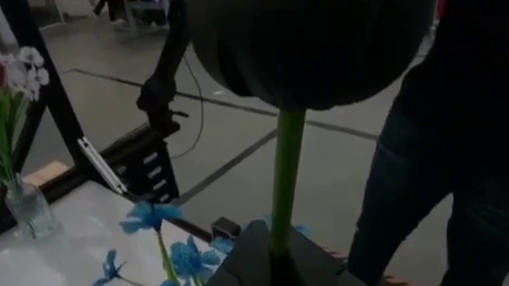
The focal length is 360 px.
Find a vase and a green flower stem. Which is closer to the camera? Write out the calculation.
Vase: pixel (28, 206), depth ≈ 66.7 cm
Green flower stem: pixel (292, 119), depth ≈ 7.3 cm
Comparison: 7.3 < 66.7
Closer: green flower stem
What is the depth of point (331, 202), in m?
1.928
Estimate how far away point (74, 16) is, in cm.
544.9
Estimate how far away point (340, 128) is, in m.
2.586
